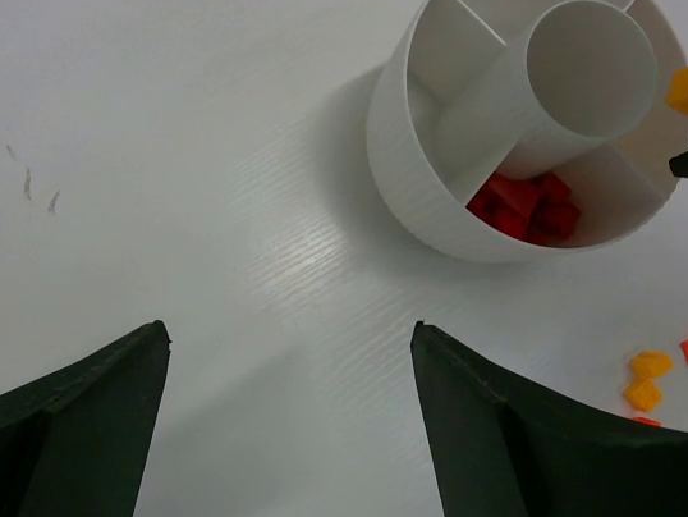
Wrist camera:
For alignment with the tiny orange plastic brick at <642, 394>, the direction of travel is right.
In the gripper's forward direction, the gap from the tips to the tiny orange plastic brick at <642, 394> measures 0.064 metres.
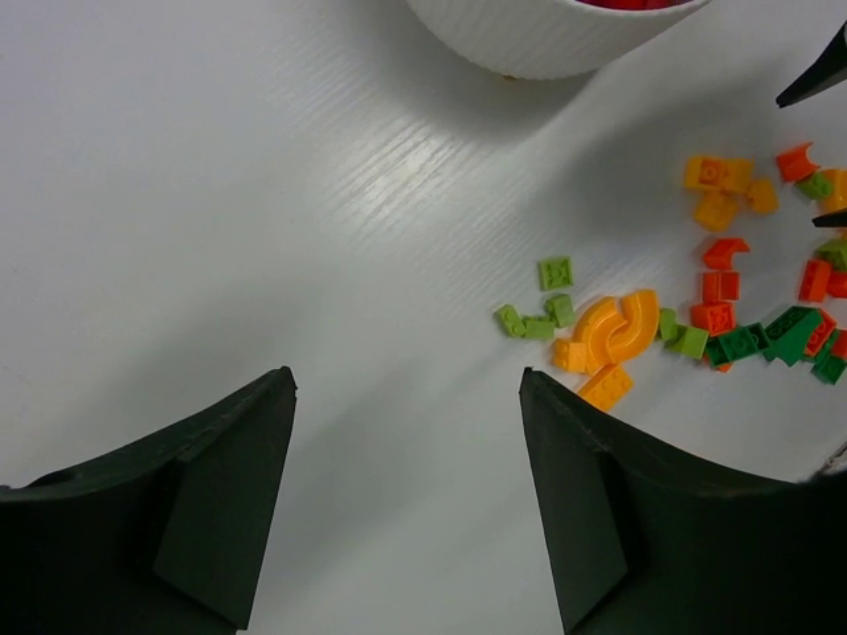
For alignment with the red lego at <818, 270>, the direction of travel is right.
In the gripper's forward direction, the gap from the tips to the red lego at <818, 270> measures 0.128 metres.
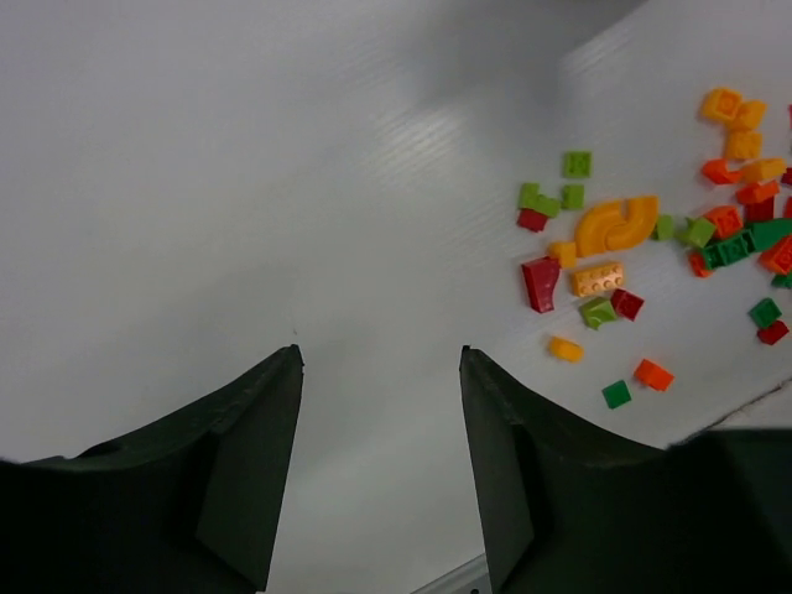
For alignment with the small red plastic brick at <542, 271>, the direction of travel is right.
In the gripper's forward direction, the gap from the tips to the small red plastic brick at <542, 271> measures 0.123 metres.
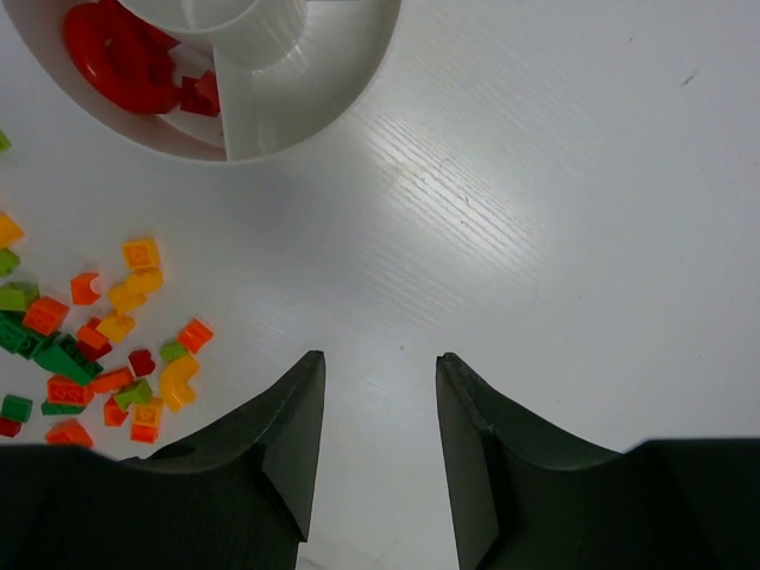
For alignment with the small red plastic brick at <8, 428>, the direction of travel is left.
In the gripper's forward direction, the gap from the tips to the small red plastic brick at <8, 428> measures 0.055 metres.
